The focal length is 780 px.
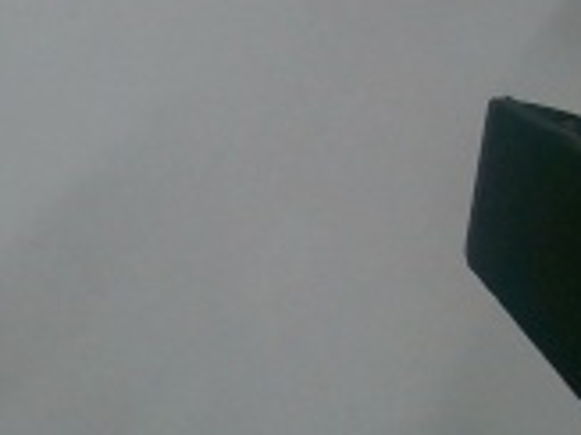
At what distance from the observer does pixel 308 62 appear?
255 millimetres

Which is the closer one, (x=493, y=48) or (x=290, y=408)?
(x=290, y=408)

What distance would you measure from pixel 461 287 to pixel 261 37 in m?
0.098

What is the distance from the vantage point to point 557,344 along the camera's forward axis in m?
0.097

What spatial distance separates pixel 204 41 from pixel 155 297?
9.0cm

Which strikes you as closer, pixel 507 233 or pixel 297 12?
pixel 507 233

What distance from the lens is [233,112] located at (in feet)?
0.775

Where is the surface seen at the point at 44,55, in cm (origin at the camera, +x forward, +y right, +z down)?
(22.6, -7.5, -5.0)

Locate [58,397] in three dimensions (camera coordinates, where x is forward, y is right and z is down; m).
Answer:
(0.182, -0.055, 0.043)

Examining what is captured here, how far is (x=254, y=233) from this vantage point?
219mm

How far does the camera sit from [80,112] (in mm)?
220

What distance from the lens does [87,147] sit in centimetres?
21.5

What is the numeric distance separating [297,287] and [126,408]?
5.7 centimetres

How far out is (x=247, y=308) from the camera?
0.207 m

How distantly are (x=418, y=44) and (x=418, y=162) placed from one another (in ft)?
0.160

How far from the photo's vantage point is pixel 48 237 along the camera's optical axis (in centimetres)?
19.9

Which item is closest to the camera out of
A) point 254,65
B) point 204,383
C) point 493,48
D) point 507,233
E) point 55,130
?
point 507,233

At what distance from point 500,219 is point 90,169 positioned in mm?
136

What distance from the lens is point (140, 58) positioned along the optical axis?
9.29 inches

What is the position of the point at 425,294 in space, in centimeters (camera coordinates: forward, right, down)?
(22.5, 3.5, 2.0)

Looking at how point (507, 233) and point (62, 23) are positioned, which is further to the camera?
point (62, 23)

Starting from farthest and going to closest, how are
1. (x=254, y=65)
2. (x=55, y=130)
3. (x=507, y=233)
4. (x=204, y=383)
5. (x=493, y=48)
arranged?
1. (x=493, y=48)
2. (x=254, y=65)
3. (x=55, y=130)
4. (x=204, y=383)
5. (x=507, y=233)

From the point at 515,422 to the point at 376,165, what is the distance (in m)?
0.078
